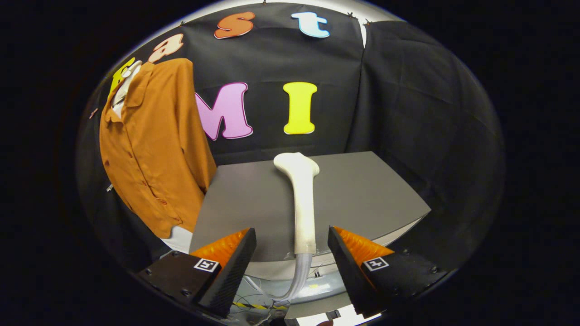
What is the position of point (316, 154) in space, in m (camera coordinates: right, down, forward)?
(0.139, -0.104, 0.885)

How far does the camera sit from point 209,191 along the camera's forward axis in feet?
1.045

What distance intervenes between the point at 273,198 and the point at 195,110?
0.908 feet

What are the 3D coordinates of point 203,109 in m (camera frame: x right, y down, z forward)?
(-0.416, -0.316, 0.543)

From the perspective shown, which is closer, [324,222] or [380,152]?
[324,222]

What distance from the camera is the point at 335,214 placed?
267mm

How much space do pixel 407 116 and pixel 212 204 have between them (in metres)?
0.762

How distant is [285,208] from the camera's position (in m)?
0.284

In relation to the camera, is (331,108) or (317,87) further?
(331,108)

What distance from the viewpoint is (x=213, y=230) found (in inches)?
9.02

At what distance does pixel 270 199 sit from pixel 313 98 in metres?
0.608

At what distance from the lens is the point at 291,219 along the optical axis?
26.0 cm

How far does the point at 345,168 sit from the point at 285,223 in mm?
236

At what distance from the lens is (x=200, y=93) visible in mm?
486

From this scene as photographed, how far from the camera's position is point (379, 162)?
0.405m

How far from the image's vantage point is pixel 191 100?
21.7 cm

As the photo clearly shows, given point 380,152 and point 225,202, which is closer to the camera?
point 225,202
